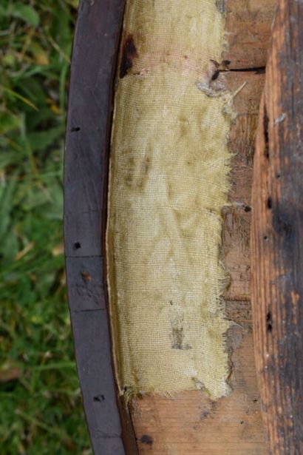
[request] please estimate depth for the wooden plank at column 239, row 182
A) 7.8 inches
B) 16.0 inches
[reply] B
